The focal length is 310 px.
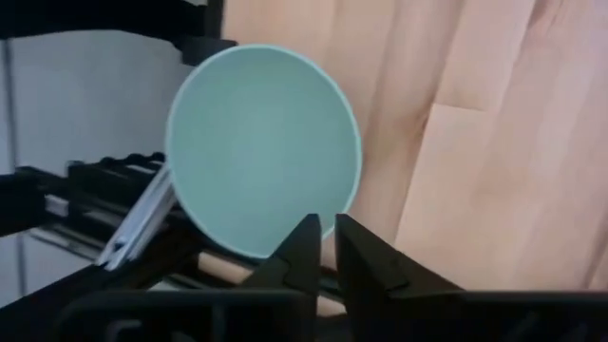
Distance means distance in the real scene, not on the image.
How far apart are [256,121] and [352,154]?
0.100 m

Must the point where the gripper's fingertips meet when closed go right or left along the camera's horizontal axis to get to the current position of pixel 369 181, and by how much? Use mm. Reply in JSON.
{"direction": "right", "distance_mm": 47}

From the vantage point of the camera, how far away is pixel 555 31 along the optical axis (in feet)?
0.658

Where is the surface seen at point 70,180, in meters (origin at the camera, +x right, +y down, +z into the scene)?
(-0.279, 0.008, 0.369)

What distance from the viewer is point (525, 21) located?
0.671 ft

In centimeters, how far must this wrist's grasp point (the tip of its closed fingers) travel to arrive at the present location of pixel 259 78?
15.0

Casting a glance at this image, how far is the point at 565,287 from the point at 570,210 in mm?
61

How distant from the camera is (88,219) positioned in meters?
0.358

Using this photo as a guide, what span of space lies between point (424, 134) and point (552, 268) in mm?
140

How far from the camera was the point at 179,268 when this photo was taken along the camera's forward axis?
284 millimetres

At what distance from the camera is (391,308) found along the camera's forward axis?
0.061 m

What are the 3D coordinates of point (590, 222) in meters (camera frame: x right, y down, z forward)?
(0.206, 0.035, 0.216)

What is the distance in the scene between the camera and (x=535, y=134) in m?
0.216

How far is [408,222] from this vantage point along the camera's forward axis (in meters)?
0.260

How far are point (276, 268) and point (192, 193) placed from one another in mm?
185

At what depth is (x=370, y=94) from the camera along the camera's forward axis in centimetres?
24.7

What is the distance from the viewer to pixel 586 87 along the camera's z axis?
20.1cm

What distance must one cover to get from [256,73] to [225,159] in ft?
0.249

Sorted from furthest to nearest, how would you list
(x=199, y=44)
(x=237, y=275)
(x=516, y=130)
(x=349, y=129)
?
(x=237, y=275)
(x=199, y=44)
(x=516, y=130)
(x=349, y=129)

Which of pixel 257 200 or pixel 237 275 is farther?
pixel 237 275

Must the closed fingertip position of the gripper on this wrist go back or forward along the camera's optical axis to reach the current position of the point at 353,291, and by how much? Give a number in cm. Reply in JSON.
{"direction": "back", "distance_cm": 2.5}

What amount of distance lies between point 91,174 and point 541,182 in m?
0.448

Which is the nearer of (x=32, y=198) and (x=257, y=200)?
(x=257, y=200)

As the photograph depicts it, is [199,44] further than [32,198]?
No

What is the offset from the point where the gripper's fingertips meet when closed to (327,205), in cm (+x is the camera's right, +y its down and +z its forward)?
(0.8, 0.4, 10.6)

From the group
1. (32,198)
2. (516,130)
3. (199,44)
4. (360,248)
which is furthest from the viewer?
(32,198)

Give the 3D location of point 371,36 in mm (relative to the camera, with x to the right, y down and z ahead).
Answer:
(55, -106, 237)
